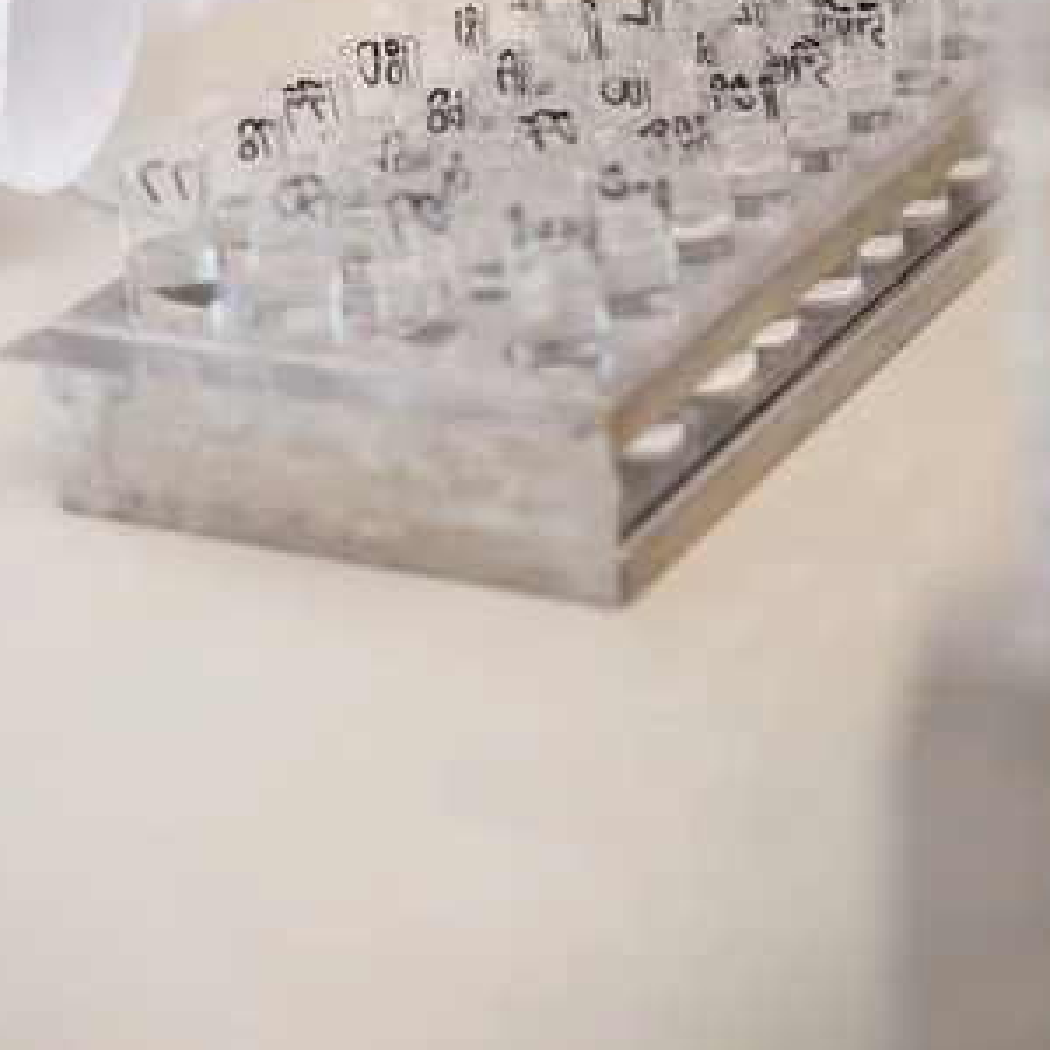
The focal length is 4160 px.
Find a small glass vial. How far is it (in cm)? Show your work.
Pixel: (169, 243)
Endpoints: (155, 159), (180, 323)
Size in pixels = √((180 − 155)² + (323 − 159)²) = 166 px
Physical size ≈ 2.8 cm
Distance = focal length × physical size ÷ size in pixels = 4160 × 2.8 ÷ 166 = 70.2 cm
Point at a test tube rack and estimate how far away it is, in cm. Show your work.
Pixel: (512, 425)
Endpoints: (64, 502), (988, 257)
Size in pixels = √((988 − 64)² + (502 − 257)²) = 956 px
Physical size ≈ 15.5 cm
Distance = focal length × physical size ÷ size in pixels = 4160 × 15.5 ÷ 956 = 67.4 cm
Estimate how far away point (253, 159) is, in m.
0.736
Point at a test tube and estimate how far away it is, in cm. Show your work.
Pixel: (554, 271)
Endpoints: (544, 166), (561, 365)
Size in pixels = √((561 − 544)² + (365 − 166)²) = 200 px
Physical size ≈ 3.2 cm
Distance = focal length × physical size ÷ size in pixels = 4160 × 3.2 ÷ 200 = 66.6 cm
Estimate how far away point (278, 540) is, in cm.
68.3
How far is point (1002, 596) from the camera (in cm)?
53.1
